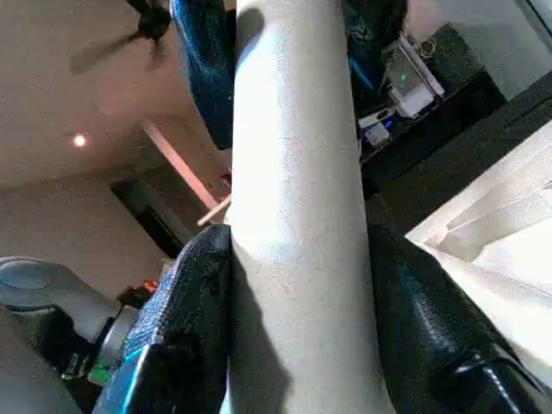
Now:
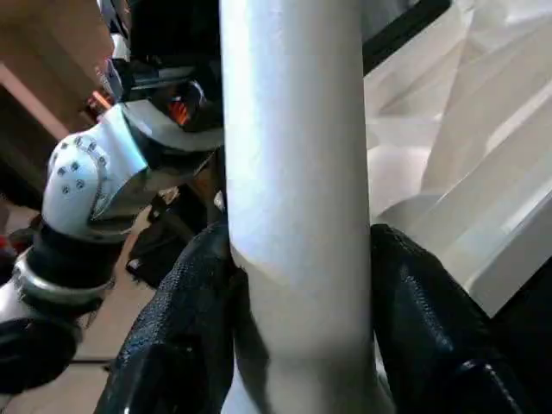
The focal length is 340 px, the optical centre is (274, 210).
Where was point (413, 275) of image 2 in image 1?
on the gripper
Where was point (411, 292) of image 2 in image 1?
on the gripper
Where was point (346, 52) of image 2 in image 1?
moved
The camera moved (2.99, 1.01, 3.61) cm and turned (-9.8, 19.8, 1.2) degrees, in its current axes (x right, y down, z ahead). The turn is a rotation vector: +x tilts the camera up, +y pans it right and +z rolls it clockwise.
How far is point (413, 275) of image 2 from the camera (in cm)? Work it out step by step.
Match in image 1: it moves with the camera, so can't triangulate
Depth by eye ≈ 7.6 cm
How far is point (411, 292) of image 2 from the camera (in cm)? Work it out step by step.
Match in image 1: it moves with the camera, so can't triangulate
Depth by eye ≈ 7.4 cm
